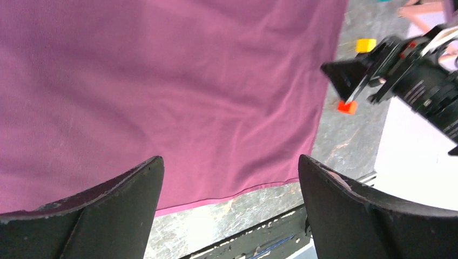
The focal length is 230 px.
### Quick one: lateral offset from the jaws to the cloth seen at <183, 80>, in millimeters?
51 mm to the left

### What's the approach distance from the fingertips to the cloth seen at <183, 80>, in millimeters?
roughly 124 mm

